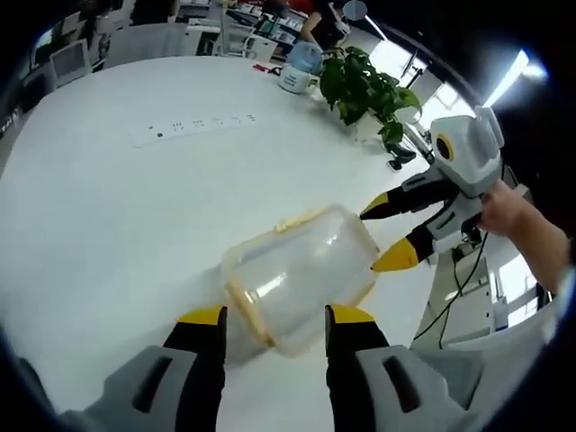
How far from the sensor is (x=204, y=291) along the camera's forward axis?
18.4cm

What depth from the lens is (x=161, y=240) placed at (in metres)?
0.19

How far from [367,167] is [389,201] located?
34.5 cm

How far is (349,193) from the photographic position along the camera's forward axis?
0.39 meters

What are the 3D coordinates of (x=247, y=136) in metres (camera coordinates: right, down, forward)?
(-0.073, -0.159, 0.346)

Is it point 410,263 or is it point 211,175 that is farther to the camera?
point 211,175

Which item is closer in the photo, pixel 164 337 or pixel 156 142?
pixel 164 337

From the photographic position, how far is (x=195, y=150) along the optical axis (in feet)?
0.90

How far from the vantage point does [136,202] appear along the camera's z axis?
0.629 ft

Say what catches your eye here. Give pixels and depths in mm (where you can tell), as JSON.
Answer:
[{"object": "white power strip", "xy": [193, 126], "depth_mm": 302}, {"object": "pale blue jug", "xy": [300, 67], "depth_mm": 523}, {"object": "white tabletop", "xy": [117, 225]}, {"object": "potted plant", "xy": [369, 85], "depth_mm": 390}]

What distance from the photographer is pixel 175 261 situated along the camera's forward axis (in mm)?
185

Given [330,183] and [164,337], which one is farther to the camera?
[330,183]

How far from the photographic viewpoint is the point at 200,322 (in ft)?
0.25

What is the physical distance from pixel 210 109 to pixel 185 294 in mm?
371

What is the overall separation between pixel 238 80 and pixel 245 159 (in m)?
0.40

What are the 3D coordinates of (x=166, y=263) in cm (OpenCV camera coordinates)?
(-13.1, 5.1, 17.9)

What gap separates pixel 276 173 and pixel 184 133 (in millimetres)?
186

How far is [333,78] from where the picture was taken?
17.18 inches
